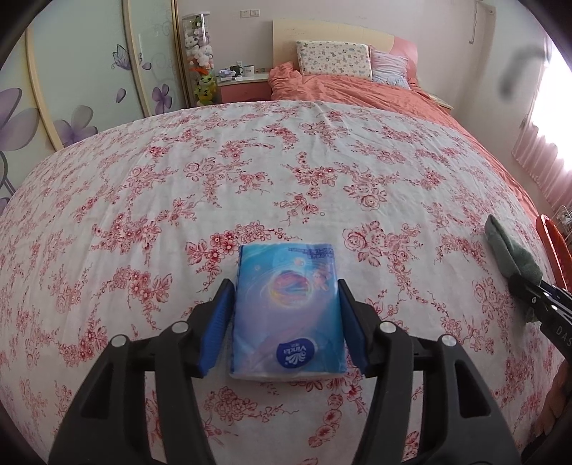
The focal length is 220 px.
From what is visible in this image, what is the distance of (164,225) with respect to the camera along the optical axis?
154 millimetres

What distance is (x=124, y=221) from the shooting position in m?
0.16

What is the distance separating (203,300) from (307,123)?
24.5 centimetres

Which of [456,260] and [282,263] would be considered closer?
[282,263]

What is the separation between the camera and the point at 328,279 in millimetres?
107

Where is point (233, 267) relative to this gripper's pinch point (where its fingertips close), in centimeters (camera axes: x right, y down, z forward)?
(-3.2, -1.4, 0.4)

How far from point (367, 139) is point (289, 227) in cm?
17.5

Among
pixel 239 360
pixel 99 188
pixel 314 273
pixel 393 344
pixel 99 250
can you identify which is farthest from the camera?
pixel 99 188

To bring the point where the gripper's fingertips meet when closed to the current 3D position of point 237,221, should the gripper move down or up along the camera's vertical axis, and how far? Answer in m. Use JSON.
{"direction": "up", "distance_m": 0.043}

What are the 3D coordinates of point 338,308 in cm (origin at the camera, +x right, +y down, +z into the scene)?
(2.5, 3.5, 9.7)

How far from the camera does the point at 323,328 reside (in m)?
0.09

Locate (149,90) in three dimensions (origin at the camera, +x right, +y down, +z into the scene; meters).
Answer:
(-0.935, -0.994, 1.062)

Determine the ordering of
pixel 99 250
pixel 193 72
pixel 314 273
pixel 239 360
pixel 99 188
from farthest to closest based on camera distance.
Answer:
1. pixel 193 72
2. pixel 99 188
3. pixel 99 250
4. pixel 314 273
5. pixel 239 360

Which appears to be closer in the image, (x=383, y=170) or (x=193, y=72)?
(x=383, y=170)

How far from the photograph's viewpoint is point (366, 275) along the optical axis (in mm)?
132

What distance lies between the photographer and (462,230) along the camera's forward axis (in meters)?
0.16

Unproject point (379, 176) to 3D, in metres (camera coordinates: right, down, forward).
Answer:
(0.093, -0.057, 0.196)

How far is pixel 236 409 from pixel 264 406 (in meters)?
0.01

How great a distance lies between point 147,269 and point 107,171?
0.19 m

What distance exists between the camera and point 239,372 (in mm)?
80

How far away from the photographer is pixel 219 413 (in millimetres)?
80

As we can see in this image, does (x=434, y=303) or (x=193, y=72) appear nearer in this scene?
(x=434, y=303)

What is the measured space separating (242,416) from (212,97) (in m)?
2.15

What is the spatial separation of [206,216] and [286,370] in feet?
0.40

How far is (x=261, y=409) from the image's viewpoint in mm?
84

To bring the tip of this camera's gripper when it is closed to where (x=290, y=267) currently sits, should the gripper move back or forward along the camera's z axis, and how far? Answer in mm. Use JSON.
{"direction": "back", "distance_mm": 21}

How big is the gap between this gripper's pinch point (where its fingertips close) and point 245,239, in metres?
0.04
